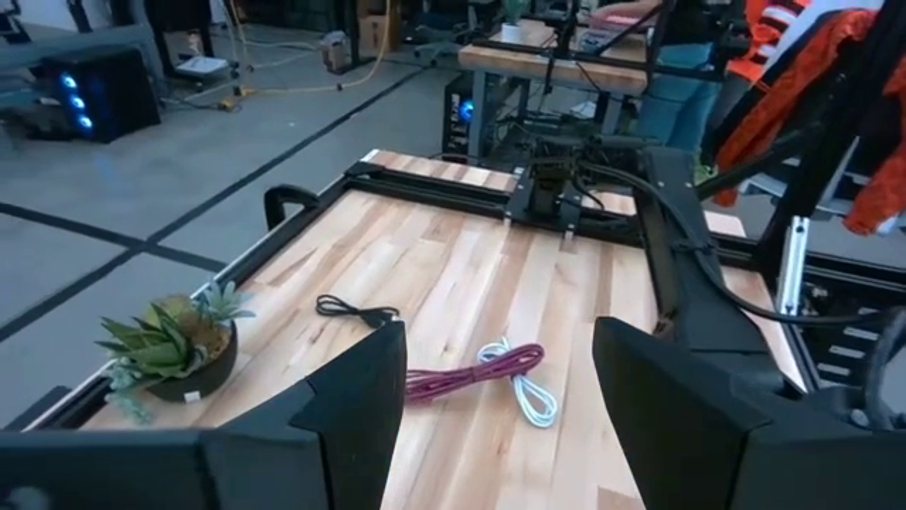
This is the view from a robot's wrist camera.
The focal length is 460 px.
lateral/vertical alignment correction for the plant at x=164, y=347
Give it in m.

left by 0.274 metres and down by 0.158 metres

the depth at the plant at x=164, y=347? Give it in m.

about 0.407 metres

